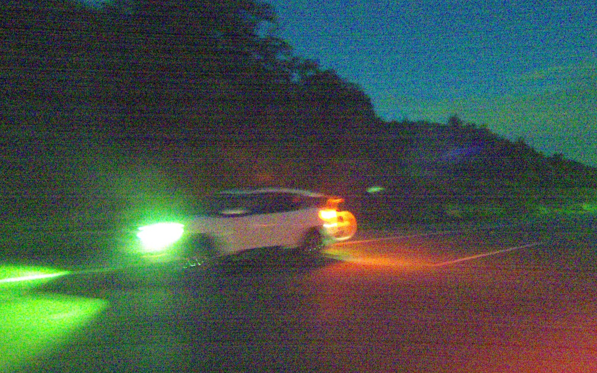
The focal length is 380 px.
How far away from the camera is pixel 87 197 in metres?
13.6

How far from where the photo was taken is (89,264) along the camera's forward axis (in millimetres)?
7994

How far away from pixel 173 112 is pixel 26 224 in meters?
18.9

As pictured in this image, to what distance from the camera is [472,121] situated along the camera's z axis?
7524 cm

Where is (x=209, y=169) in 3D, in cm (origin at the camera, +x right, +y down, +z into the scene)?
(-441, -82, 1906)

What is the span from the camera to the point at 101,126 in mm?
18363

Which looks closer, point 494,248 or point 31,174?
point 494,248

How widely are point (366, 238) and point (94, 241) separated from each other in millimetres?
8534

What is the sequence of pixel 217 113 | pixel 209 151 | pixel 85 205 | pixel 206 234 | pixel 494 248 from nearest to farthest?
pixel 206 234, pixel 494 248, pixel 85 205, pixel 209 151, pixel 217 113

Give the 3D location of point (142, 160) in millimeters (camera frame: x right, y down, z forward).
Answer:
(-7080, -1136, 17380)

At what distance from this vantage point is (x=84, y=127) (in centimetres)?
1752

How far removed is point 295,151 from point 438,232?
39.0 ft

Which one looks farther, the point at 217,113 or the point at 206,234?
the point at 217,113

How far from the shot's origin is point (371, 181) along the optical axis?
85.1 feet

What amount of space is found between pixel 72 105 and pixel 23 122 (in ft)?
13.0

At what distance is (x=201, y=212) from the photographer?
24.7 ft

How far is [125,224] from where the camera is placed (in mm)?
12548

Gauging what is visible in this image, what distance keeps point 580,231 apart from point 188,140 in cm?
2140

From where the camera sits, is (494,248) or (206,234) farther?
(494,248)

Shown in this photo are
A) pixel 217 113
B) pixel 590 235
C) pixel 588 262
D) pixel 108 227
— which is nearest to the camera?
pixel 588 262

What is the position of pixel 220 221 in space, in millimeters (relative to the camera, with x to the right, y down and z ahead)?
(-1423, 618, 6985)

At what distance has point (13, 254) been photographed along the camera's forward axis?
9.17m

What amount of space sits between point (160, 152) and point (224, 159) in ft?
10.7
